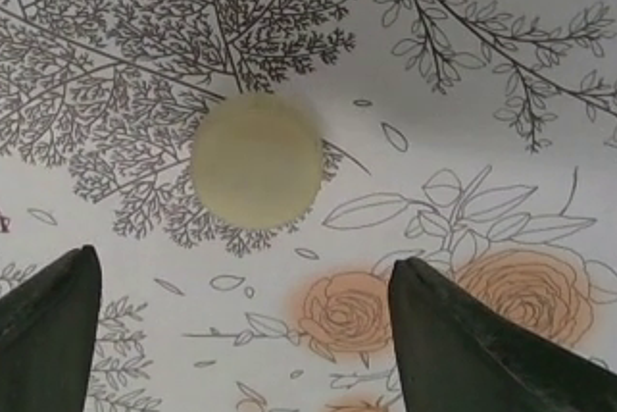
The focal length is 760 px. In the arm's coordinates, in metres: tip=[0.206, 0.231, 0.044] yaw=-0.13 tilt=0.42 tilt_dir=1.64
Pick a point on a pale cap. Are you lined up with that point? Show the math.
Pale cap: at (258, 164)
Where the gripper would land: (254, 208)
Offset right in the image ~ 0.001 m
Offset up in the image ~ 0.009 m
Image right, in the arm's axes = (cos(yaw), sin(yaw)) = (cos(-0.13), sin(-0.13)) = (0.992, -0.130)
Image up, in the arm's axes = (-sin(yaw), cos(yaw)) = (0.130, 0.992)
Move = offset right * image right + offset up * image up = 0.001 * (0.992, -0.130) + 0.009 * (0.130, 0.992) = (0.002, 0.009) m
Goal = tip + move = (0.206, 0.231) + (0.002, 0.009) = (0.208, 0.240) m
Length of the move = sqrt(0.002**2 + 0.009**2) = 0.009 m
Lined up (within 0.02 m)? 0.009 < 0.02, so yes
